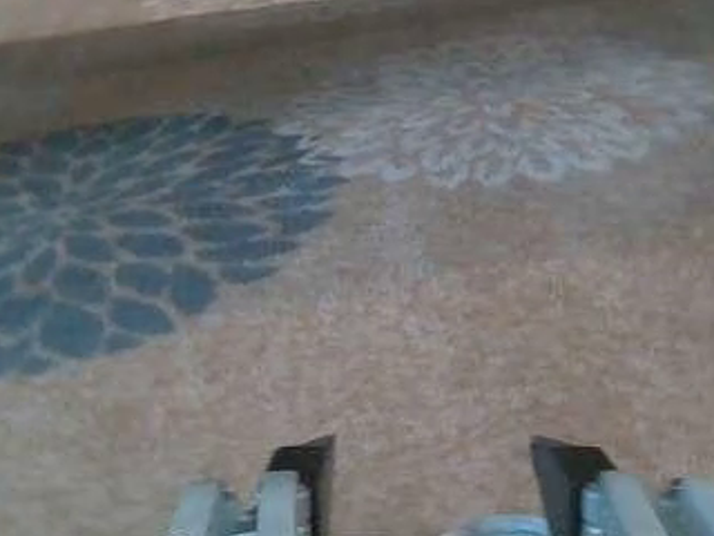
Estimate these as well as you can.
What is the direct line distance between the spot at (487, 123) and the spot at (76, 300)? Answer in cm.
32.2 cm

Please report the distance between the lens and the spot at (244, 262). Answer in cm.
52.0 cm

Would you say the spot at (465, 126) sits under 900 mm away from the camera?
Yes

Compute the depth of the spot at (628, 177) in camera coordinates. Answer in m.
0.550 m

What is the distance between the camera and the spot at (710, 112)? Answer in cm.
62.3 cm

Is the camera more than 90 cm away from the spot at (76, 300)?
No

